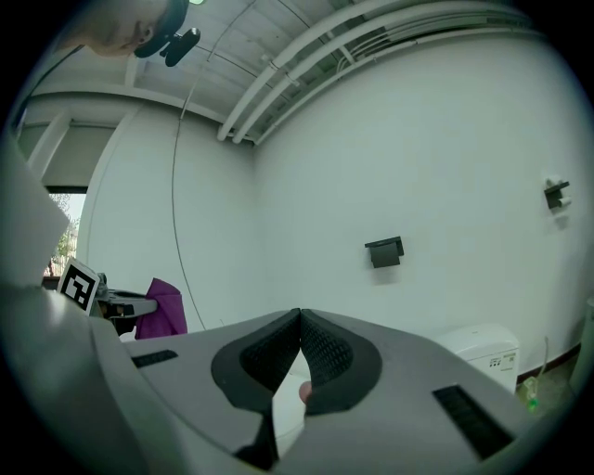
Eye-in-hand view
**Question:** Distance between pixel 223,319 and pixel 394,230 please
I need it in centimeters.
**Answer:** 137.0 cm

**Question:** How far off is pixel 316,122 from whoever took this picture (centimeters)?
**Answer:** 103.0 cm

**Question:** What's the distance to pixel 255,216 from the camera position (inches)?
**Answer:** 58.1 in

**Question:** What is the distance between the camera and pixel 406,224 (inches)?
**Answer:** 25.1 in

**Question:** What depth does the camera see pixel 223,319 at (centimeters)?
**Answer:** 96.1 cm

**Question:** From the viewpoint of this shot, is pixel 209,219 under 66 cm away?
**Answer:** no

